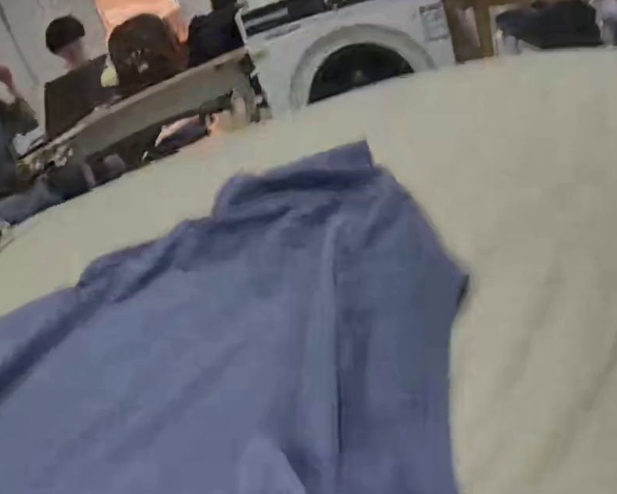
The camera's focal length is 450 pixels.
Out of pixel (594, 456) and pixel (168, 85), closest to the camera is pixel (594, 456).
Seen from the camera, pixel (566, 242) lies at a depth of three hundred two millimetres.
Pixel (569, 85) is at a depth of six hundred seventy millimetres.
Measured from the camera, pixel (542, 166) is four hundred twenty-two millimetres away.
